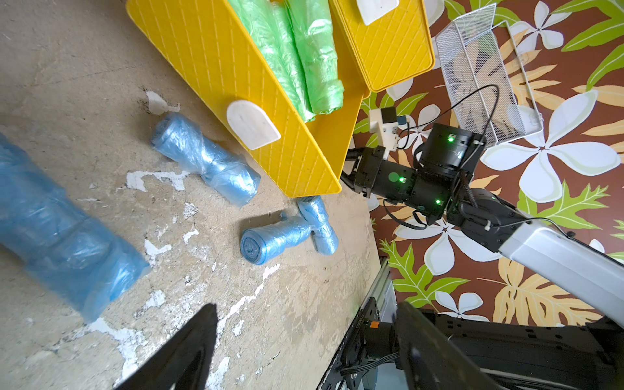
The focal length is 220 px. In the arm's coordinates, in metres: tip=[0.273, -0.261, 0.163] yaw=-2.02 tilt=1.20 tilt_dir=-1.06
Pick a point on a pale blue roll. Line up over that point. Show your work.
Pale blue roll: pixel (313, 210)
Where the gripper would land: (151, 304)
Offset right in the picture ≈ 0.187 m
Offset up in the picture ≈ 0.118 m
Picture right, in the arm's axes = (cos(yaw), sin(yaw)) = (cos(-2.02), sin(-2.02)) = (-0.434, -0.901)
Picture up, in the arm's axes = (-sin(yaw), cos(yaw)) = (0.901, -0.434)
Move = offset right * picture right + offset up * picture up = 0.187 * (-0.434, -0.901) + 0.118 * (0.901, -0.434) = (0.025, -0.220) m
Target = tip + move = (0.273, -0.261) + (0.025, -0.220) = (0.298, -0.481) m
Length of the move = sqrt(0.025^2 + (-0.220)^2) = 0.221 m
Lined up before the move (within 0.02 m)? 0.221 >= 0.02, so no
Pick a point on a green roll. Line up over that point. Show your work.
Green roll: pixel (310, 18)
Where the gripper would land: (151, 304)
Offset right in the picture ≈ 0.016 m
Offset up in the picture ≈ 0.221 m
Picture right, in the arm's axes = (cos(yaw), sin(yaw)) = (cos(-2.02), sin(-2.02)) = (-0.434, -0.901)
Picture up, in the arm's axes = (-sin(yaw), cos(yaw)) = (0.901, -0.434)
Move = offset right * picture right + offset up * picture up = 0.016 * (-0.434, -0.901) + 0.221 * (0.901, -0.434) = (0.192, -0.110) m
Target = tip + move = (0.273, -0.261) + (0.192, -0.110) = (0.465, -0.371) m
Length of the move = sqrt(0.192^2 + (-0.110)^2) = 0.221 m
Lined up before the move (within 0.02 m)? 0.221 >= 0.02, so no
